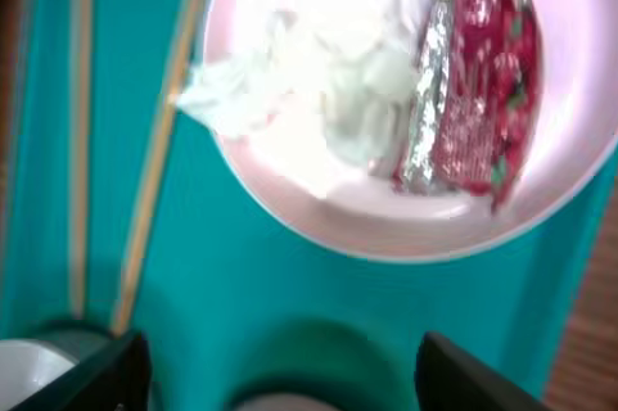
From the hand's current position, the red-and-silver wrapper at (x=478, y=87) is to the right.
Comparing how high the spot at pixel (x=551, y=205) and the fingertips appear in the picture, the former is higher.
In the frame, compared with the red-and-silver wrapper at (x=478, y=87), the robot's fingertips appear lower.
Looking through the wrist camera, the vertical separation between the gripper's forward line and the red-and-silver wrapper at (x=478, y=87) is 1.7in up.
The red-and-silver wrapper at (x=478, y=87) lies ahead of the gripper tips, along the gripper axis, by 3.7in.
